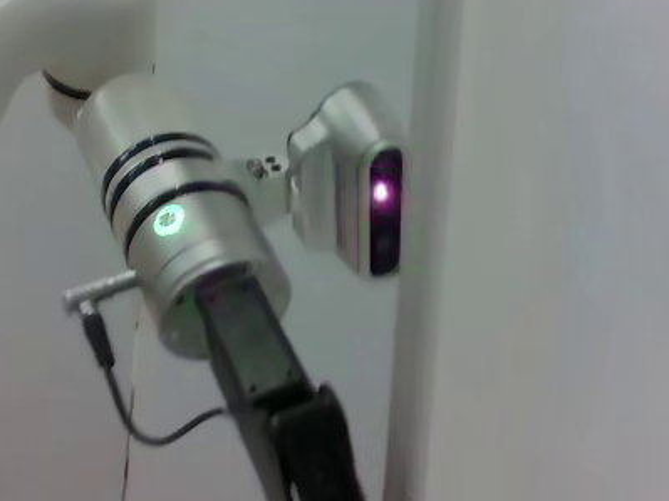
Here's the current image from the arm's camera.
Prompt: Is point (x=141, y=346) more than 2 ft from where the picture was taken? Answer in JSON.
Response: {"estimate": true}

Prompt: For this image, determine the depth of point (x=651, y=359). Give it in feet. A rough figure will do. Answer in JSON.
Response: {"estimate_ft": 3}

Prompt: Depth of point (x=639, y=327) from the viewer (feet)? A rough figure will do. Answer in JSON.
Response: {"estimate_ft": 3}

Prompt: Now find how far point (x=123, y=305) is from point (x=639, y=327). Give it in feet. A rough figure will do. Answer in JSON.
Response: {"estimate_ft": 3}

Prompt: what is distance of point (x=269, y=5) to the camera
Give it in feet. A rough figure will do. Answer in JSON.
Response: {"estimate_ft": 5}

